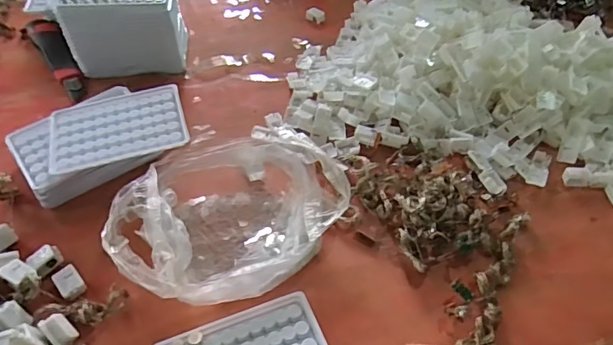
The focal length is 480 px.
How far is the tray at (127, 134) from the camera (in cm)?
48.9
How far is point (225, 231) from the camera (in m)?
0.426
